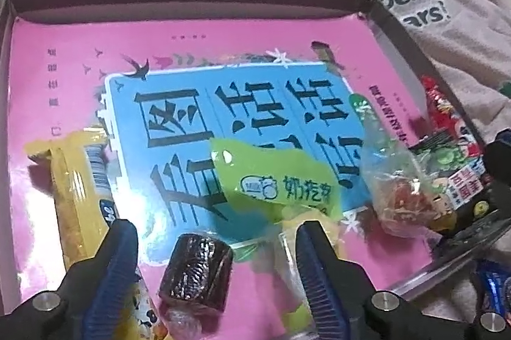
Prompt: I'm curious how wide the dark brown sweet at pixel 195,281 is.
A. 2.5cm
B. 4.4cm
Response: A

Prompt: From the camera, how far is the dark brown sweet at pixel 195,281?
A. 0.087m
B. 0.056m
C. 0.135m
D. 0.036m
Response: C

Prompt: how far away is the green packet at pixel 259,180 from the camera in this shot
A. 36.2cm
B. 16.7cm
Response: B

